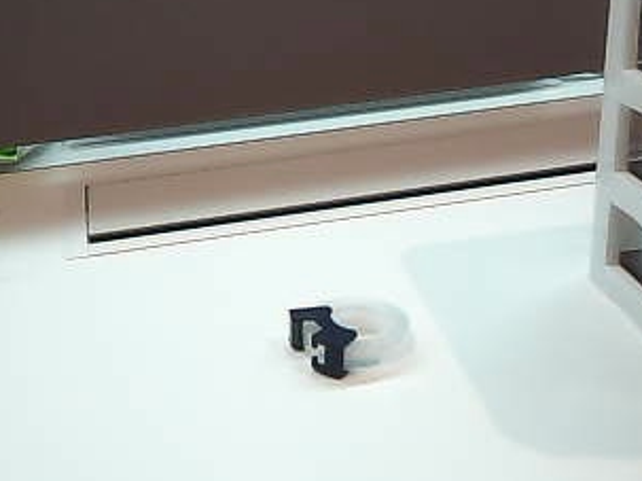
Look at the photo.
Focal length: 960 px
What's the range from the camera to point (551,340)?
a) 26.7 centimeters
b) 45.4 centimeters
b) 45.4 centimeters
What's the range from the camera to point (388,354)?
a) 89.9 centimeters
b) 181.7 centimeters
c) 22.0 centimeters
d) 44.5 centimeters
d) 44.5 centimeters
What's the range from the camera to point (344,166)?
a) 92.5 centimeters
b) 47.1 centimeters
c) 66.0 centimeters
d) 129.7 centimeters
c) 66.0 centimeters
What's the range from the camera to point (265,45)?
a) 66.7 centimeters
b) 44.2 centimeters
a) 66.7 centimeters
What's the range from the camera to point (488,54)?
a) 35.9 centimeters
b) 70.9 centimeters
c) 140.1 centimeters
b) 70.9 centimeters
What's the range from the camera to point (435,176)?
a) 63.3 centimeters
b) 104.8 centimeters
c) 38.3 centimeters
d) 173.5 centimeters
a) 63.3 centimeters
Distance of point (560,367) from the lens?
a) 43.4 centimeters
b) 20.9 centimeters
a) 43.4 centimeters
